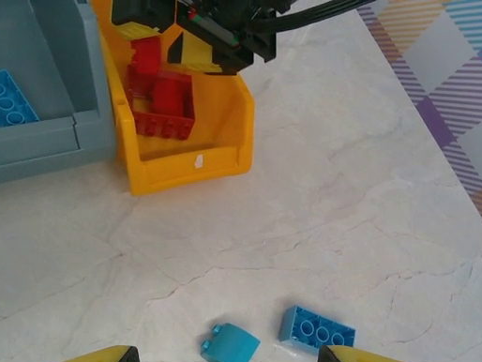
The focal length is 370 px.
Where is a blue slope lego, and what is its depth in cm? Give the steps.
Location: (232, 350)
Opposite edges: (210, 338), (249, 361)
Size in pixels = sqrt((249 - 210)**2 + (361 - 338)**2) = 45 px
Actual size ~ 3.7 cm
Depth = focal length * actual size / size in pixels = 370 * 3.7 / 45 = 30.4 cm
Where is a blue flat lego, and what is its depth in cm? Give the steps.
Location: (317, 327)
Opposite edges: (310, 350), (323, 317)
Size in pixels = sqrt((323 - 310)**2 + (350 - 317)**2) = 35 px
Actual size ~ 3.2 cm
Depth = focal length * actual size / size in pixels = 370 * 3.2 / 35 = 33.8 cm
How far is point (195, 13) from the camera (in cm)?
23.0
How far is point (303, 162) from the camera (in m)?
0.43
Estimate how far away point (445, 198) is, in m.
0.49
